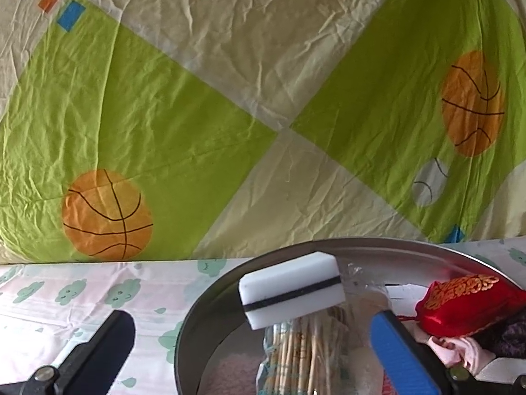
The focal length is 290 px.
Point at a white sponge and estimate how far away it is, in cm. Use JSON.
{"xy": [291, 289], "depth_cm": 15.4}
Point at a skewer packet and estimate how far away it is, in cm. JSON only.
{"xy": [297, 384], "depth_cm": 13.7}
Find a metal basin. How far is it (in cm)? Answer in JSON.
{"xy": [185, 361], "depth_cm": 16.1}
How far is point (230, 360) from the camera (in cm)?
17.5
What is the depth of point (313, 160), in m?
0.348
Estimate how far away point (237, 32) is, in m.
0.265
